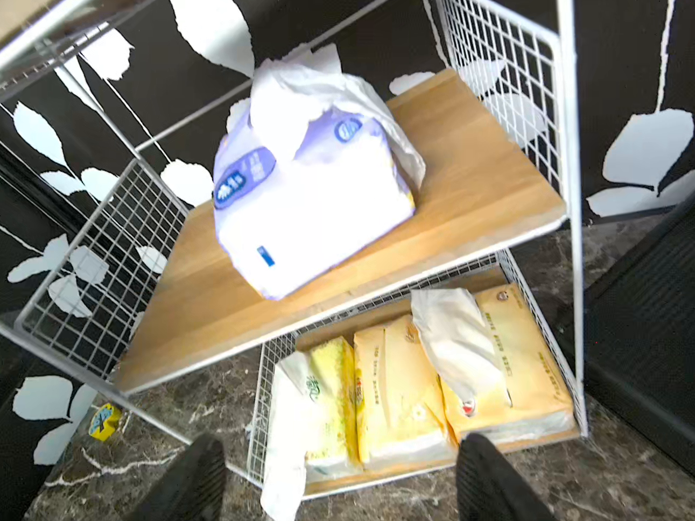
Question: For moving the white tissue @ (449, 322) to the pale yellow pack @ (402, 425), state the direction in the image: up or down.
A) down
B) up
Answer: A

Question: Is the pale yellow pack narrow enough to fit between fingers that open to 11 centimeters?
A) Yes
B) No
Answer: A

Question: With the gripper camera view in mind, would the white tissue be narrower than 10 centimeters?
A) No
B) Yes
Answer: B

